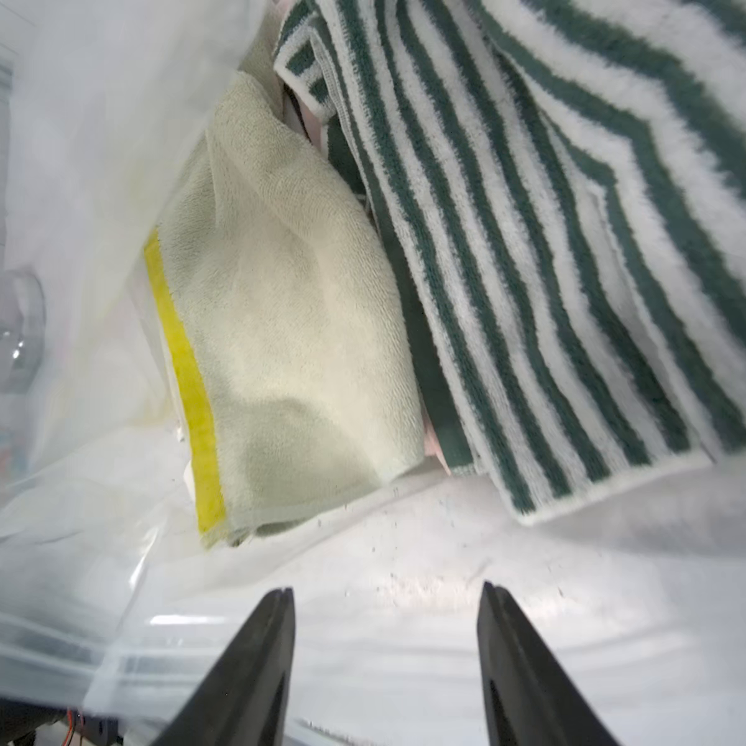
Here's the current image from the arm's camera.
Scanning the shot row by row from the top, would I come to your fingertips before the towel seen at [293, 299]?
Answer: no
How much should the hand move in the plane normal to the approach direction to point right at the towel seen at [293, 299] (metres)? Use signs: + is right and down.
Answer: [-0.050, -0.024]
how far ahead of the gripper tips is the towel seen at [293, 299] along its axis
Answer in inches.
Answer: 5.6
